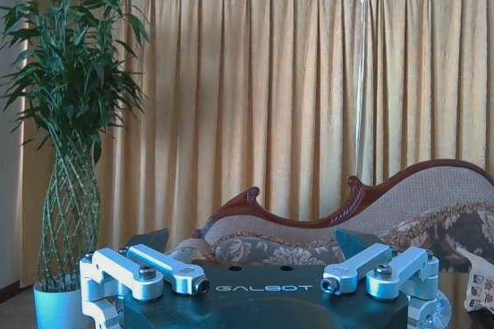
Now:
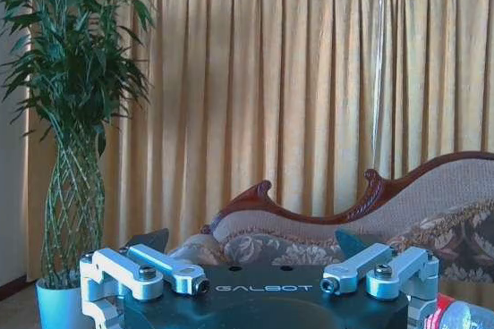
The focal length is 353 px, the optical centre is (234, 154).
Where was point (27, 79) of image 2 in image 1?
[24, 90]
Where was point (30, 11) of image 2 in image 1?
[32, 26]
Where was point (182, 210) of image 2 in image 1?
[174, 216]
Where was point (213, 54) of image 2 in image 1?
[204, 67]
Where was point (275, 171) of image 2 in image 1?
[263, 177]
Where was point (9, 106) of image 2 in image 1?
[9, 116]
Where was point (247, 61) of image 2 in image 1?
[237, 73]
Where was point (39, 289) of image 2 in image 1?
[36, 292]
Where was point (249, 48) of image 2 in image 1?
[238, 61]
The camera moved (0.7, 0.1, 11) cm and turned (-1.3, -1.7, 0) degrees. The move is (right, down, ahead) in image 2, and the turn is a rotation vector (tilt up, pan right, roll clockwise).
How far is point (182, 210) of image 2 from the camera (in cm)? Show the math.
Same point in image 1: (174, 216)
Lens distortion: small
With the camera's turn undone = (174, 216) rotated by (1.3, 1.7, 0) degrees = (185, 208)
Parallax in x = 185 - 182 = 3 px, too small to triangulate
Depth ~ 254.2 cm
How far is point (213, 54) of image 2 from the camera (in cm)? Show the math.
Same point in image 1: (204, 67)
Lens distortion: small
With the camera's turn undone = (204, 67) rotated by (1.3, 1.7, 0) degrees = (214, 59)
Parallax in y = 59 - 54 = 5 px, too small to triangulate
Depth ~ 247.8 cm
